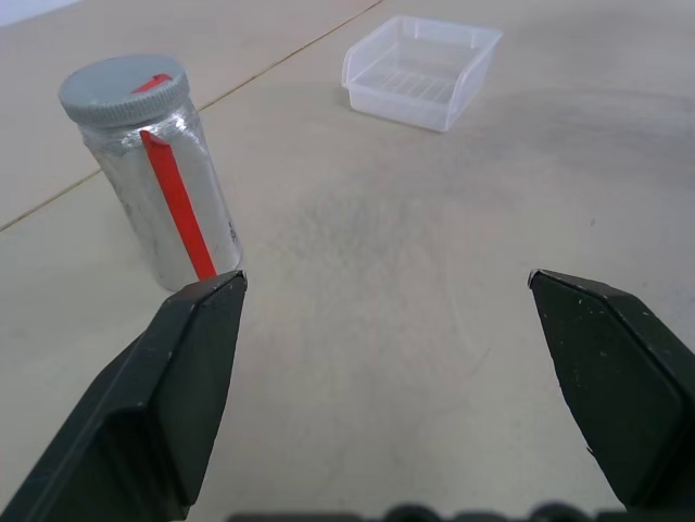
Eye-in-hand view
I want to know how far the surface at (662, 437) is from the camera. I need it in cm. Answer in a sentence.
The distance from the camera to the surface at (662, 437) is 6.1 cm.
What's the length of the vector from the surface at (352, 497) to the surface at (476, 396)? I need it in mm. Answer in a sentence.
The direct distance between the surface at (352, 497) and the surface at (476, 396) works out to 67 mm.
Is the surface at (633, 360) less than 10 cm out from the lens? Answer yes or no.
Yes.
